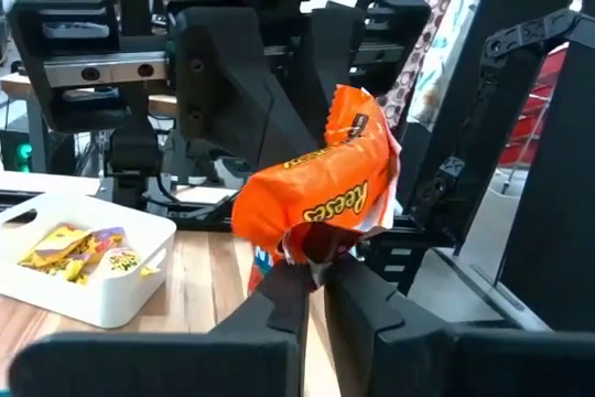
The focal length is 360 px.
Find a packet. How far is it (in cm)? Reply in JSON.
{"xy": [315, 203], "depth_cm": 8.8}
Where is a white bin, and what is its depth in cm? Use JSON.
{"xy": [104, 302], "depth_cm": 38.4}
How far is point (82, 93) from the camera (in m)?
0.16
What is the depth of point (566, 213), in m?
1.68
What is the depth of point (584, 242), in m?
1.58
